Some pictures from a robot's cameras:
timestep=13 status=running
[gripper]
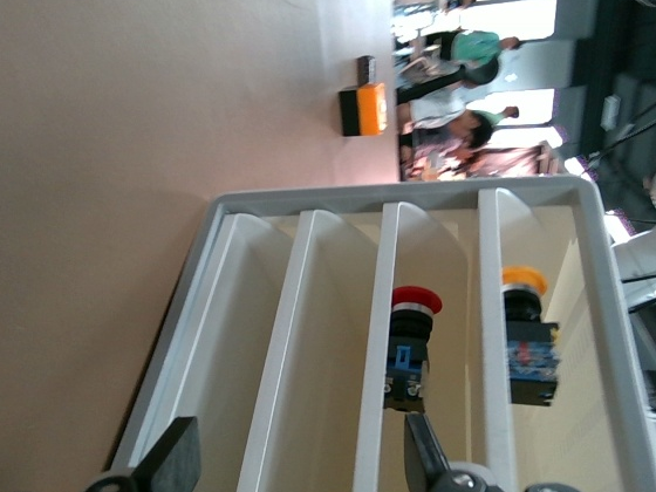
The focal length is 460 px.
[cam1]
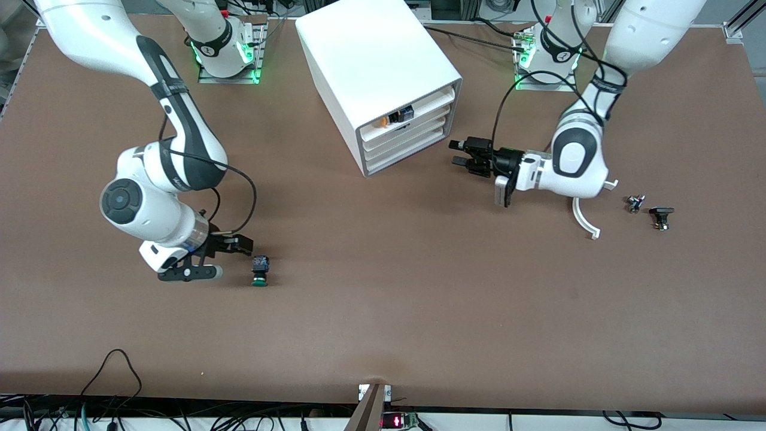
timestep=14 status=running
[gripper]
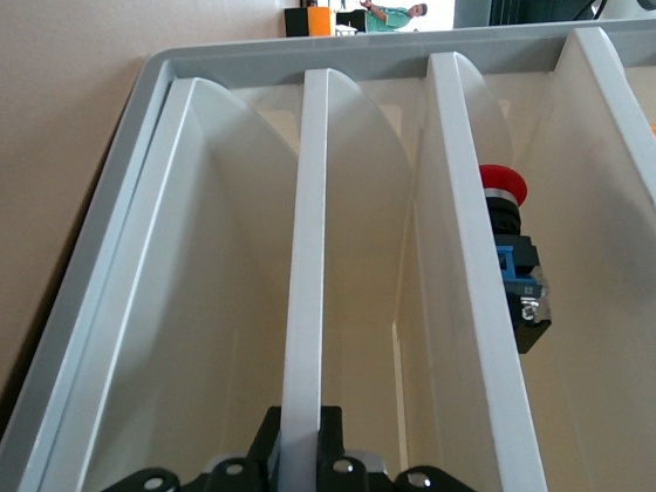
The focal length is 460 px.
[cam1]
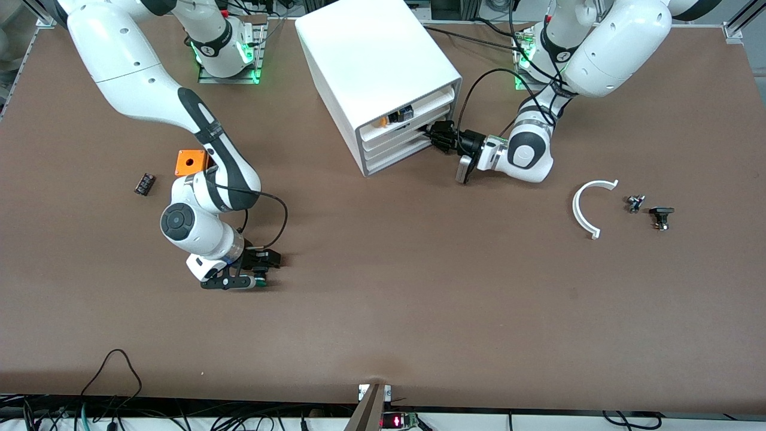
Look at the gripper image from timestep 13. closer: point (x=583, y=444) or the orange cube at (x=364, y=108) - Point (x=583, y=444).
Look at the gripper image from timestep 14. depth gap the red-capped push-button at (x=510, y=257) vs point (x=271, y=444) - 0.046 metres.
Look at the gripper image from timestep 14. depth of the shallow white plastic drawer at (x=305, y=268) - 0.168 metres.
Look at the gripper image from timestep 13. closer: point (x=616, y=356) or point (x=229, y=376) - Point (x=616, y=356).
